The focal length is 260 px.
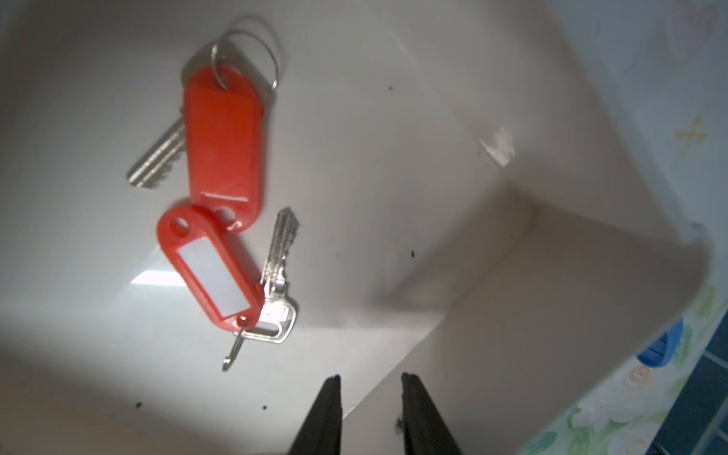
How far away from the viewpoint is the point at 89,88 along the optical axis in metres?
0.088

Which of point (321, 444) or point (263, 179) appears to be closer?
point (321, 444)

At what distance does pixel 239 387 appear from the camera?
13.9cm

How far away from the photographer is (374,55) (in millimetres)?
102

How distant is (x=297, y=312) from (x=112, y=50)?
113 mm

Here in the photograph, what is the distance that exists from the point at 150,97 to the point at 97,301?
0.079m

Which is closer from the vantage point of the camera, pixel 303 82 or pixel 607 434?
pixel 303 82

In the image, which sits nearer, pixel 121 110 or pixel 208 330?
pixel 121 110

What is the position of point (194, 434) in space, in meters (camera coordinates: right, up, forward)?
(-0.092, -0.105, 0.141)

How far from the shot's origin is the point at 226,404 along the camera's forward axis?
0.462 feet

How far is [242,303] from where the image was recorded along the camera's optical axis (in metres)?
0.112

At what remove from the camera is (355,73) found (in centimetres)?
10.3

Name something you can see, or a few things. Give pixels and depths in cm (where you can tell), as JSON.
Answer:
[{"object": "pulled-out drawer", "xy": [556, 298]}, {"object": "keys", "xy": [225, 146], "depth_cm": 9.5}]

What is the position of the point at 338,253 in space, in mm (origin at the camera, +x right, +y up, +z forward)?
(-12, -12, 125)

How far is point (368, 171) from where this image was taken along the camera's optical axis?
0.116m

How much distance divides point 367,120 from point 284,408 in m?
0.151

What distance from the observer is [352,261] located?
12.8cm

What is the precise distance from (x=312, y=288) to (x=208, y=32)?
0.100 metres
